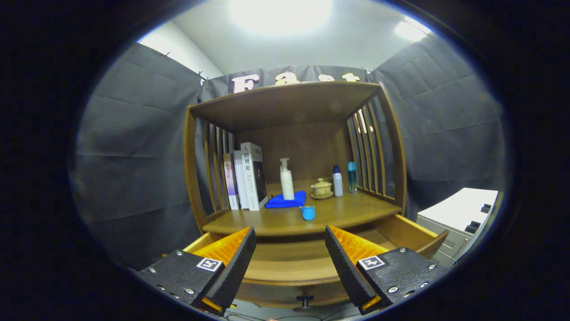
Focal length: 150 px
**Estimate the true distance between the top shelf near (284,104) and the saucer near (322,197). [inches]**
15.2

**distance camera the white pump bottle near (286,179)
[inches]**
21.3

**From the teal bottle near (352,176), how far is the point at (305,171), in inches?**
8.0

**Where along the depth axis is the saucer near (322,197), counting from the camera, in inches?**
20.1

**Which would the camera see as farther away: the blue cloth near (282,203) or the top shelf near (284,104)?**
blue cloth

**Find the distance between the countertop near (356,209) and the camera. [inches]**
13.6

